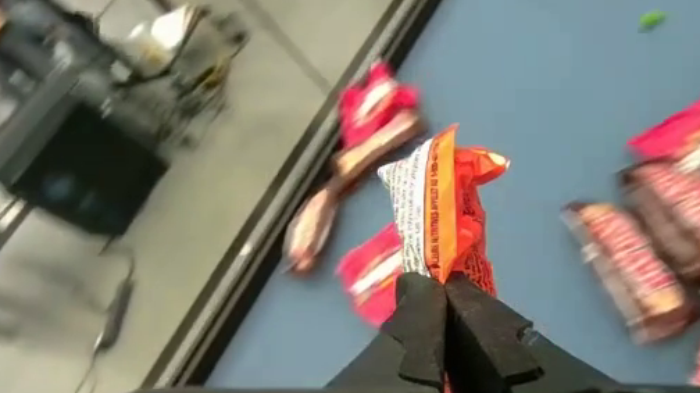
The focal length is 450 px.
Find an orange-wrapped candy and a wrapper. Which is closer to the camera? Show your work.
Orange-wrapped candy: pixel (435, 179), depth ≈ 11.5 cm
Wrapper: pixel (645, 288), depth ≈ 24.4 cm
Comparison: 11.5 < 24.4
Closer to the camera: orange-wrapped candy
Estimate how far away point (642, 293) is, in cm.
24.2
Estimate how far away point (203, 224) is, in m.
1.880
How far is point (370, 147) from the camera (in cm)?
39.4
